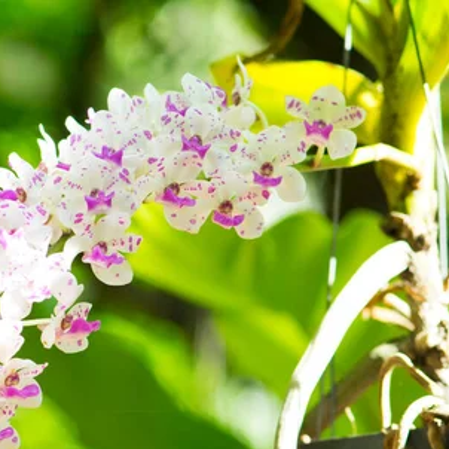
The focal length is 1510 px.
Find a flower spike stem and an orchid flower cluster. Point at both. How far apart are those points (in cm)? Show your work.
Flower spike stem: pixel (366, 158), depth ≈ 74.8 cm
Orchid flower cluster: pixel (37, 256), depth ≈ 66.4 cm
Gap across the image ≈ 16.6 cm
Depth gap = 74.8 − 66.4 = 8.4 cm
Distance = √(gap across the image² + depth gap²) = √(16.6² + 8.4²) = 18.6 cm
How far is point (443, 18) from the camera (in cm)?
77.0
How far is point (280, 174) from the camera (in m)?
0.71
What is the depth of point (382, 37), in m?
0.81
